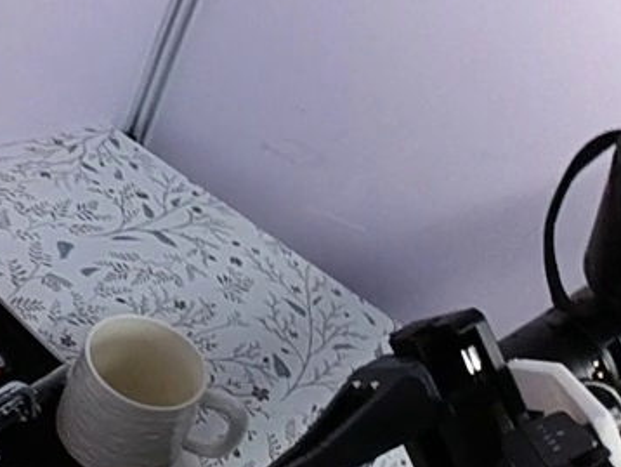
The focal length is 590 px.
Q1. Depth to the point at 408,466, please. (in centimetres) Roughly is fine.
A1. 53 cm.

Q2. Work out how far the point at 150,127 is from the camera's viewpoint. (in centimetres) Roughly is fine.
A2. 90 cm.

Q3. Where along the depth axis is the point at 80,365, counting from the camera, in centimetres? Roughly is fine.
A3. 36 cm.

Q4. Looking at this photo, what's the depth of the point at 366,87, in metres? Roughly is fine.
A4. 0.75 m.

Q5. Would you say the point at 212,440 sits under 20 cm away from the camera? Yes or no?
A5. No.

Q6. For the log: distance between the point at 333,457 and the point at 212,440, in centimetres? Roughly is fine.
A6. 30 cm.

